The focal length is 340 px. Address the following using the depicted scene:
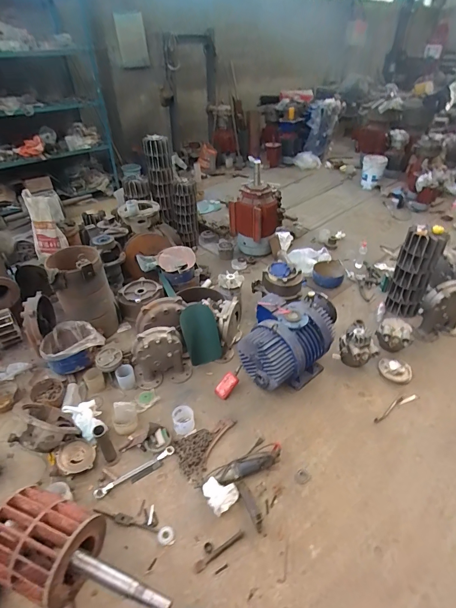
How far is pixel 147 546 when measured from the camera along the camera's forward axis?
4.181 ft

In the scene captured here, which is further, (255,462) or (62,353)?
(62,353)

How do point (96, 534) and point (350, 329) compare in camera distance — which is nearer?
point (96, 534)

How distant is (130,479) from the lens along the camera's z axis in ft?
4.793

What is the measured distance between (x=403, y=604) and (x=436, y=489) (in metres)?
0.451

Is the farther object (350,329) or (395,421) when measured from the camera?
(350,329)

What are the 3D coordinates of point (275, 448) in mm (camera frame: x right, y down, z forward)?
(211, 643, 1517)

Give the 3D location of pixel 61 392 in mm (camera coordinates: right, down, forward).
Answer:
(-885, 467, 1809)

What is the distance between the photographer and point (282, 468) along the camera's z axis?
1.502 m

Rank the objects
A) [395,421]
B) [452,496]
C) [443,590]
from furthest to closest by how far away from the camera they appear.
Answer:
[395,421]
[452,496]
[443,590]

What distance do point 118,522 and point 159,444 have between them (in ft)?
1.087

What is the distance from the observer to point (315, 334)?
172.0 cm

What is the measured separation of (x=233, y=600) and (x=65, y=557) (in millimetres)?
573

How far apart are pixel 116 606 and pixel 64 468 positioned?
0.541 metres

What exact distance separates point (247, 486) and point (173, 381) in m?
0.668

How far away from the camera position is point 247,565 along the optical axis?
1.228 meters

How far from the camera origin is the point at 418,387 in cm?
180.5

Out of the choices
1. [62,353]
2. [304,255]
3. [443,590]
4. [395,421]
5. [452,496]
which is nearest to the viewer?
[443,590]

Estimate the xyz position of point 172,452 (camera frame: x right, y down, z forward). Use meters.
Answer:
(-0.251, 0.671, 1.545)

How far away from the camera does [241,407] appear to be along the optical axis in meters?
1.738

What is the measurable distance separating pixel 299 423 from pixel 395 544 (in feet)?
1.881

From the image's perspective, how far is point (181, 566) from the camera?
122.8 cm

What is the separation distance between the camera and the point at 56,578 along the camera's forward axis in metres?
1.016
